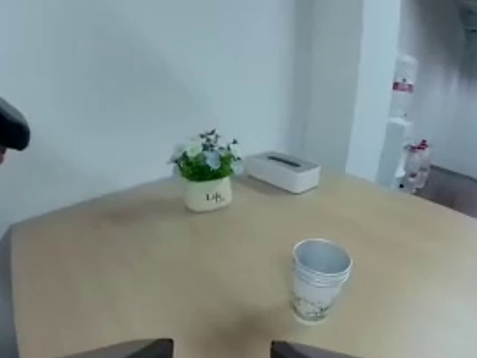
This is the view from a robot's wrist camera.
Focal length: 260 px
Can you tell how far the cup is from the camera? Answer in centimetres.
31.1 centimetres
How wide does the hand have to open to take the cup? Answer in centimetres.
6.7 centimetres
